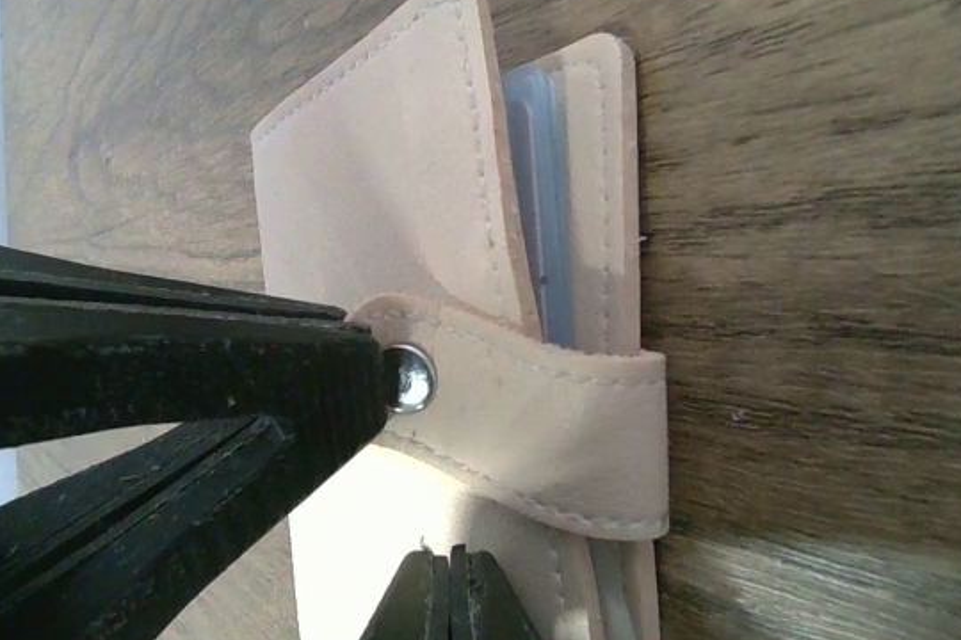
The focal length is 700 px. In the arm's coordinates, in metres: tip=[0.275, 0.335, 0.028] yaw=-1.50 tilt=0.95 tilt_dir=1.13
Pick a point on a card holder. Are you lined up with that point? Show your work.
Card holder: pixel (534, 457)
Going straight down, the gripper lands at: (538, 565)
Gap right in the picture ≈ 0.016 m
Gap up in the picture ≈ 0.021 m
Picture right, in the arm's axes = (cos(yaw), sin(yaw)) = (cos(-1.50), sin(-1.50)) = (0.071, -0.997)
Picture up, in the arm's axes = (-sin(yaw), cos(yaw)) = (0.997, 0.071)
Move = gap right · picture right + gap up · picture up = 0.016 · (0.071, -0.997) + 0.021 · (0.997, 0.071) = (0.022, -0.014) m
Target = tip + move = (0.275, 0.335) + (0.022, -0.014) = (0.297, 0.321) m
Distance to move = √(0.022² + (-0.014)²) = 0.026 m
Lined up (within 0.02 m)? 0.026 ≥ 0.02, so no
